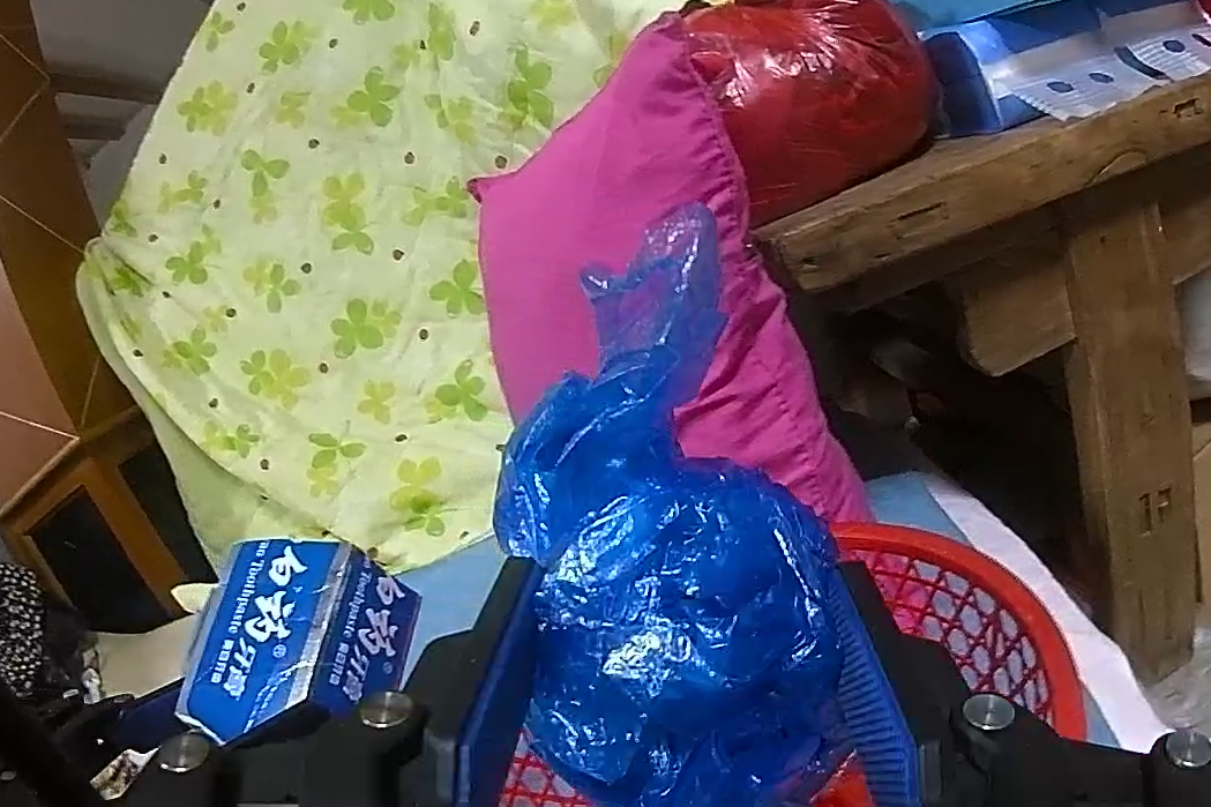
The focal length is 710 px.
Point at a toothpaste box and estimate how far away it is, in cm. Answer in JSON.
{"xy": [306, 627], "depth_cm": 21.2}
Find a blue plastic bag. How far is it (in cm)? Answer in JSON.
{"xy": [685, 642], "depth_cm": 10.3}
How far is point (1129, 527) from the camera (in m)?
0.481
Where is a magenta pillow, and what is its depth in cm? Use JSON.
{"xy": [647, 147], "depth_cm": 31.1}
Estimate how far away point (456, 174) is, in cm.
106.7
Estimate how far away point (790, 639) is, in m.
0.106
